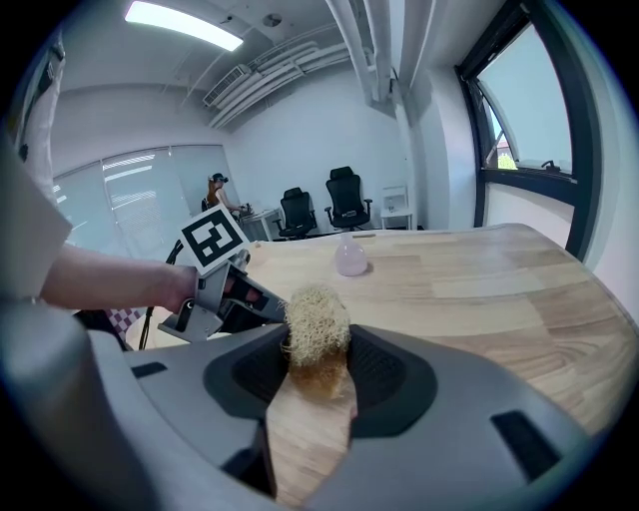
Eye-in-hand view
The point at (238,158) appears at a camera distance of 263 centimetres.
As the crow flies, the point at (289,153) to the point at (238,158) is 124 centimetres.
In this image, the depth of the point at (444,190) is roughly 106 centimetres.
The extra depth of the point at (193,209) over the point at (429,257) is 182 centimetres.
The 3D distance between the point at (403,222) and the point at (444,190) comes to 106 centimetres.
